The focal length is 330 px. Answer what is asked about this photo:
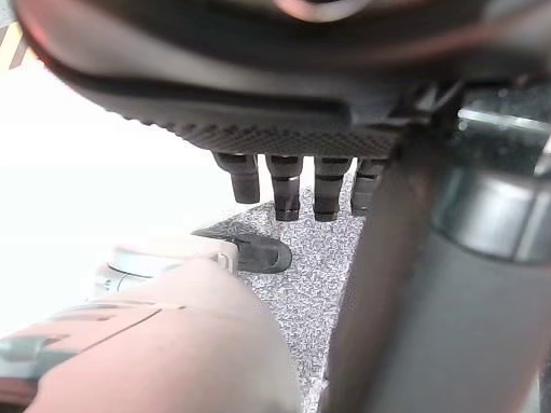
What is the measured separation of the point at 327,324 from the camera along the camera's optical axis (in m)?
0.578

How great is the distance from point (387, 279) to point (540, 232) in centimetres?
2.5

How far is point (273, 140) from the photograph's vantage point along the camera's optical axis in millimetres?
77

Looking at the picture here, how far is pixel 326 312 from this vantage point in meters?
0.582

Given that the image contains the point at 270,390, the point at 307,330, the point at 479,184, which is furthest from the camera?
the point at 307,330

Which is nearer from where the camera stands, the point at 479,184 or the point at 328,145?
the point at 479,184

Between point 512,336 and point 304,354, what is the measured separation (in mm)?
578

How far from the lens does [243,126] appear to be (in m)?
0.069

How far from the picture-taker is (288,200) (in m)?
0.198

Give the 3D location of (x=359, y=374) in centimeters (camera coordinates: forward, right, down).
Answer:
(6.4, 1.7, 3.5)

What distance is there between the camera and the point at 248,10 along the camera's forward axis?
0.047 m

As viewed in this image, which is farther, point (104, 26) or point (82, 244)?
point (82, 244)

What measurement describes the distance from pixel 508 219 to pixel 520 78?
0.023 metres

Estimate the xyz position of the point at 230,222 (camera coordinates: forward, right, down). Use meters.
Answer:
(0.607, -0.082, 0.031)

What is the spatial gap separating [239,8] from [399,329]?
0.056 m

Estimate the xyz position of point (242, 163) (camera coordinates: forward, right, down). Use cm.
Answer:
(15.1, -1.5, -1.9)

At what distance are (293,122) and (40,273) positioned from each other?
0.669 meters

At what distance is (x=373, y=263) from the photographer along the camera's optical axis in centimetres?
6.4

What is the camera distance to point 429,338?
0.054m

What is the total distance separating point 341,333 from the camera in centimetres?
7.3

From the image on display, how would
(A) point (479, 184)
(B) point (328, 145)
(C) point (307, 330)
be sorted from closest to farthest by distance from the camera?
(A) point (479, 184) → (B) point (328, 145) → (C) point (307, 330)

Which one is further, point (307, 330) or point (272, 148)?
point (307, 330)

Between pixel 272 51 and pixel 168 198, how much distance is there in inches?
23.15
